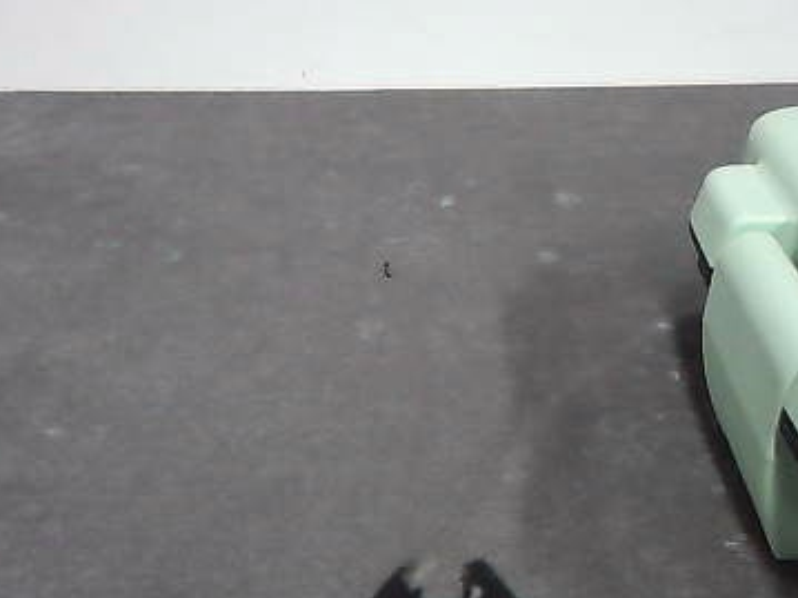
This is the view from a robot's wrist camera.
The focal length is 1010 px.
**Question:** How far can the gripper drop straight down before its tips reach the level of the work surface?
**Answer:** To bring its tips level with the work surface, the hand must descend 12.0 cm.

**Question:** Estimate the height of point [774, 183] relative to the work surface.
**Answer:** Measured up from the work surface, point [774, 183] is at 8.1 cm.

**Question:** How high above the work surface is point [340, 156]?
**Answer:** Measured up from the work surface, point [340, 156] is at 0.0 cm.

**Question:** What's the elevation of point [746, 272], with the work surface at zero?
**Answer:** Measured up from the work surface, point [746, 272] is at 6.9 cm.

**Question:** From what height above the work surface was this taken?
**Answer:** The lens's height over the work surface is 21.0 cm.

